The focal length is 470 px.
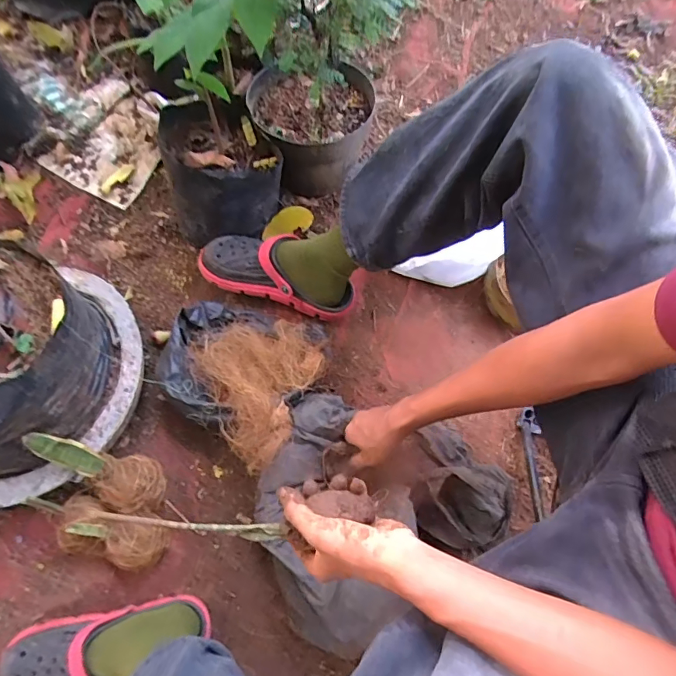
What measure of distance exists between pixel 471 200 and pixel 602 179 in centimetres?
14.8

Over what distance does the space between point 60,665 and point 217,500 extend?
0.263 metres

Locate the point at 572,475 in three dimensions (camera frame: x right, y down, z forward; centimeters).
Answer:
(23.7, 13.8, 47.3)

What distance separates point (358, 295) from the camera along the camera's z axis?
80.0 cm

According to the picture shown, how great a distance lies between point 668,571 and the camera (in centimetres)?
36.0

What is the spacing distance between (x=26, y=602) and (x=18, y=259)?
486 mm

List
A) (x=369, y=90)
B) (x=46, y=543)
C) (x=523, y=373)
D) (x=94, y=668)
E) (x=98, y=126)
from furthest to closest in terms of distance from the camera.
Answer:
(x=98, y=126), (x=369, y=90), (x=46, y=543), (x=94, y=668), (x=523, y=373)

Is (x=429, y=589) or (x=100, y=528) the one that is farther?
(x=100, y=528)

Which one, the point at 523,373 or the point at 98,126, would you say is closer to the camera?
the point at 523,373

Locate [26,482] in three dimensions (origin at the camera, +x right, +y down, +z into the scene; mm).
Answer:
(-422, 196, 635)

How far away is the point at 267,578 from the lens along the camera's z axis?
684 mm

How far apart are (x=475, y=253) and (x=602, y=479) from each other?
1.302 ft

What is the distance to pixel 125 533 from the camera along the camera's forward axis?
63.7 cm

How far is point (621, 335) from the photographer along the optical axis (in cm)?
36.1

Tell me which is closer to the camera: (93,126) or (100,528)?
(100,528)

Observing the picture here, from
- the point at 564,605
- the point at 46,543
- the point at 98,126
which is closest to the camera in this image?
the point at 564,605

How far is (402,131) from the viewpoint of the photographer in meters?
0.588

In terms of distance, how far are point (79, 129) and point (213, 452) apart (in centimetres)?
75.3

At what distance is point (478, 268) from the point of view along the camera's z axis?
756 mm

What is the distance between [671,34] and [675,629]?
1121 mm

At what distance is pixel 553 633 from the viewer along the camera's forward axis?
1.098 ft

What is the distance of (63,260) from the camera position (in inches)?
34.07

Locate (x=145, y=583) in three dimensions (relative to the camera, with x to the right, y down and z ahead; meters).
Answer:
(-0.275, 0.351, 0.671)
